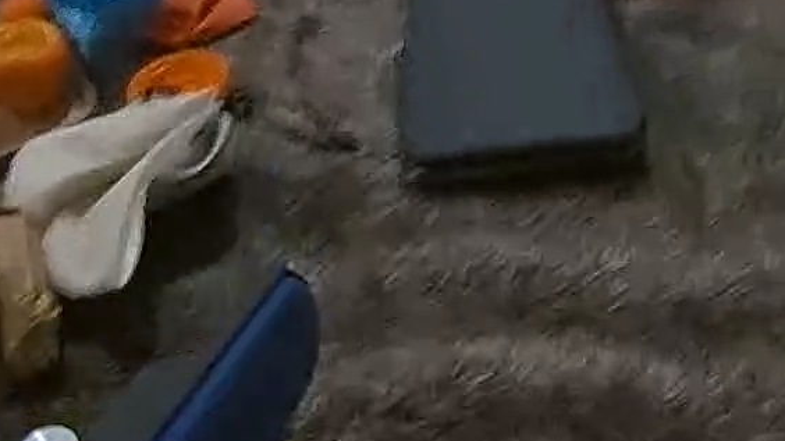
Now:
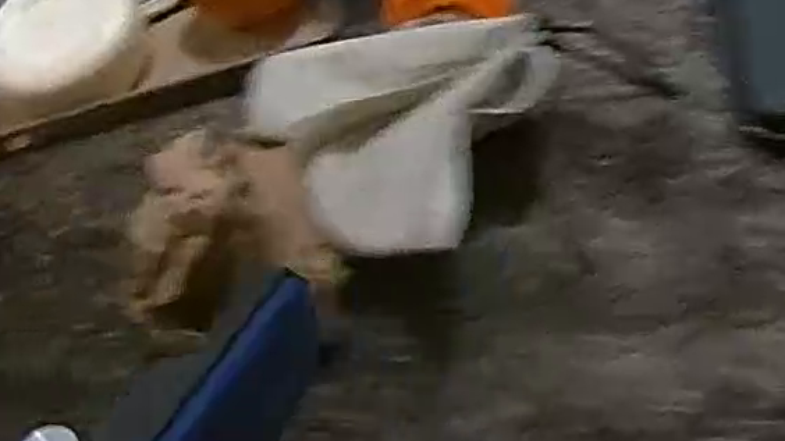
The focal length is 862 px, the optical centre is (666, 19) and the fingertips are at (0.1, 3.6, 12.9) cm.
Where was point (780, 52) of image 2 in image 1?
[436, 102]
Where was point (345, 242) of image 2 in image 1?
[64, 288]
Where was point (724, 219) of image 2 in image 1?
[377, 252]
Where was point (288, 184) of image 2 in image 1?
[22, 244]
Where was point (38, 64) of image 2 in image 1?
out of view
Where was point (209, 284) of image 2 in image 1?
out of view
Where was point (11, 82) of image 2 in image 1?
out of view
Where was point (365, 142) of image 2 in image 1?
[90, 206]
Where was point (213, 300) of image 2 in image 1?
out of view
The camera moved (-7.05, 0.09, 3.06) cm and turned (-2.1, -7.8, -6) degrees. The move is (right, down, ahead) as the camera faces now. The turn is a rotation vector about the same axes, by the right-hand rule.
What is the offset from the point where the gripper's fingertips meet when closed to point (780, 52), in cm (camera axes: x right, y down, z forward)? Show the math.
Match in image 1: (436, 102)
Lens distortion: small
Corrected for the turn = (436, 102) rotated by (2.1, 7.8, 6) degrees = (553, 51)
Shift in x = 553 - 780 = -227 px
Pixels from centre = 553 - 666 = -113 px
Depth = (focal length * move right - pixels from centre * move ahead) / shift = (862 * (-7.05) - (-113) * 3.06) / (-227) = (-6077.1 - (-345.78)) / (-227) = -5731.32 / (-227) = 25.2 cm
Right of the camera = (x - centre x) * depth / focal length = (780 - 666) * 25.2 / 862 = 3.3 cm
Down from the camera = (y - centre y) * depth / focal length = (52 - 19) * 25.2 / 862 = 1.0 cm
From the fingertips = (right, down, depth) - fingertips = (3.3, 1.0, 25.2) - (0.1, 3.6, 12.9) = (3.2, -2.6, 12.3) cm
Between the fingers? no
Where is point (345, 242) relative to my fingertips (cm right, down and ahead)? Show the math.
Match in image 1: (64, 288)
Lens distortion: too large to triangulate
Depth: about 16.7 cm
Right of the camera: about -6.7 cm
Down from the camera: about 4.7 cm
From the fingertips = (right, down, depth) - fingertips = (-6.7, 4.7, 16.7) - (0.1, 3.6, 12.9) = (-6.8, 1.1, 3.8) cm
Between the fingers? no
